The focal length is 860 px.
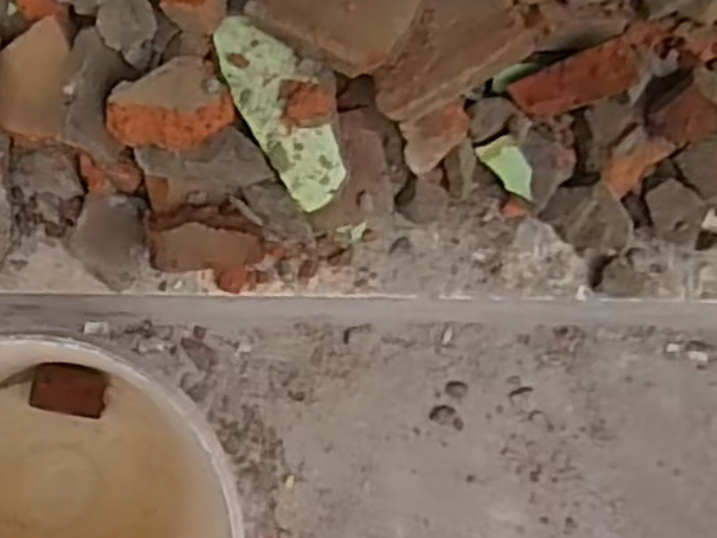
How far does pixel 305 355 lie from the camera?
99.9 centimetres

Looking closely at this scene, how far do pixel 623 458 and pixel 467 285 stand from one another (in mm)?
339

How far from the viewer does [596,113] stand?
2.916 feet

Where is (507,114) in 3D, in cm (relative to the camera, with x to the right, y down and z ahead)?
(13.5, -15.0, 86.6)

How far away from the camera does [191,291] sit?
82.2 centimetres

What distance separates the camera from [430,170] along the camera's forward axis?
87.4 cm

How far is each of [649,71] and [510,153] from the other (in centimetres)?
14.3

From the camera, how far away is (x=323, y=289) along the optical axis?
33.90 inches

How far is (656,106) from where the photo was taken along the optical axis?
0.86 meters

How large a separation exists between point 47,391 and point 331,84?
0.44 metres

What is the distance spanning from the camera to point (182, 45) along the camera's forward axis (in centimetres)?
75.0

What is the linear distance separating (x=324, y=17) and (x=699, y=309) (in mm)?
588

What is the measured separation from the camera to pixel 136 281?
0.80m

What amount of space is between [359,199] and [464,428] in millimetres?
360

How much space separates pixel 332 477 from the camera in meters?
1.02

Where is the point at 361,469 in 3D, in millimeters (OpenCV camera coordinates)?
(-4, 228, 1027)

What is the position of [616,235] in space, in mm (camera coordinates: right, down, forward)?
(238, -35, 906)

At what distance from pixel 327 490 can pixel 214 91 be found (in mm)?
517
